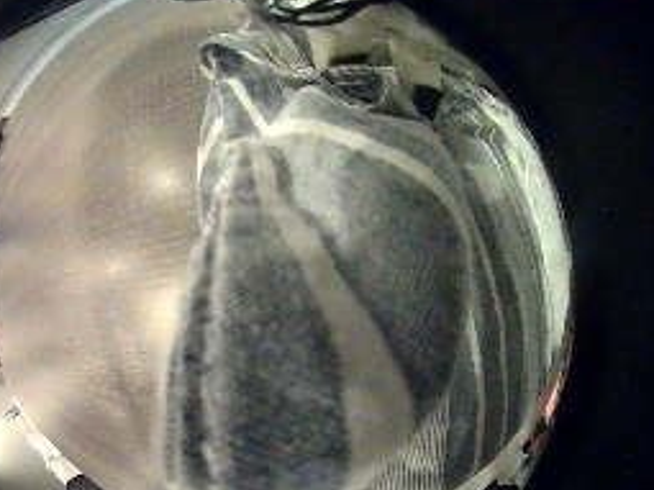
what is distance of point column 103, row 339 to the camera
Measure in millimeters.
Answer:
40 millimeters
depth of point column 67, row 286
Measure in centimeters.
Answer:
3.7 centimeters
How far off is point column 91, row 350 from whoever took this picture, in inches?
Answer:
1.4 inches
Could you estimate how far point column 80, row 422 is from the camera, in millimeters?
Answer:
15 millimeters
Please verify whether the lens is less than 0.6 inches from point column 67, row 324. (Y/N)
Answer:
N
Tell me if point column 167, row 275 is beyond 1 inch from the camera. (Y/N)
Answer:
Y
